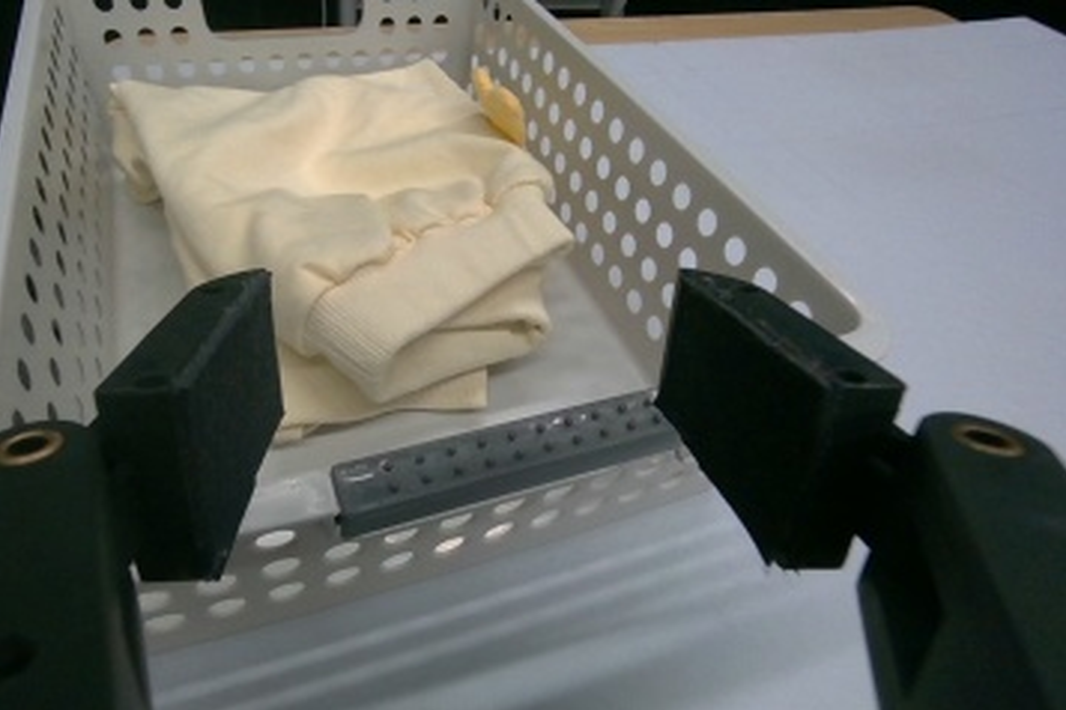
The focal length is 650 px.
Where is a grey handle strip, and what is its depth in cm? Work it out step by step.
Position in the image: (500, 460)
Opposite edges: (493, 427), (509, 491)
Size in pixels = sqrt((509 - 493)^2 + (491 - 427)^2) = 66 px
Actual size ≈ 1.3 cm
Distance = focal length * actual size / size in pixels = 650 * 1.3 / 66 = 12.8 cm
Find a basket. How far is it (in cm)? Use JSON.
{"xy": [688, 210], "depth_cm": 21.6}
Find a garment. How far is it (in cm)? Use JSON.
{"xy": [374, 237], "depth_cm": 20.6}
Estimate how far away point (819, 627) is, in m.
0.193
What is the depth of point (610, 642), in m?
0.184
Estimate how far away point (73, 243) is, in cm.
21.0
